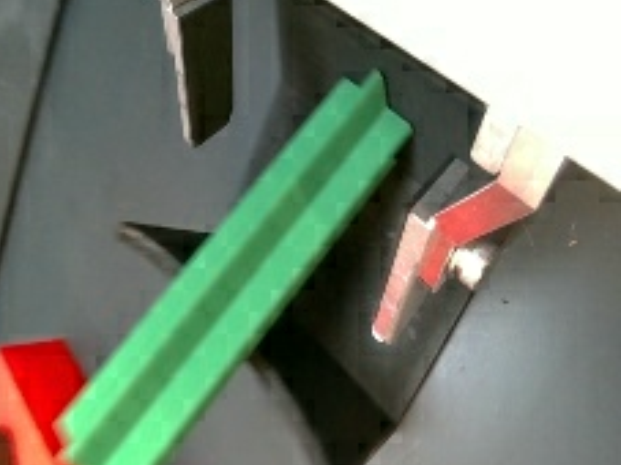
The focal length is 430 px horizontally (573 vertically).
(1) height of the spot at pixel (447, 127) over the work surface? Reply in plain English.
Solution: Relative to the work surface, the height of the spot at pixel (447, 127) is 28 mm.
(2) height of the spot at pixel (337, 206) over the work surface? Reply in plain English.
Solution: Relative to the work surface, the height of the spot at pixel (337, 206) is 47 mm.
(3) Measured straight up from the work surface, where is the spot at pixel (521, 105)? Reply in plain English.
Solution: Measured up from the work surface, the spot at pixel (521, 105) is at 120 mm.
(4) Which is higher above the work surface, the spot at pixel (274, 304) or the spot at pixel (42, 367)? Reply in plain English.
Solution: The one that's higher is the spot at pixel (274, 304).
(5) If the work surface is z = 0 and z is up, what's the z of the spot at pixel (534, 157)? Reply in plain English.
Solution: Relative to the work surface, the height of the spot at pixel (534, 157) is 92 mm.
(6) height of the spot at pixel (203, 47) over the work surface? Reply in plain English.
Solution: Measured up from the work surface, the spot at pixel (203, 47) is at 84 mm.
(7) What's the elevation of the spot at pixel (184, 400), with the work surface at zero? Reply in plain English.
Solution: Measured up from the work surface, the spot at pixel (184, 400) is at 91 mm.
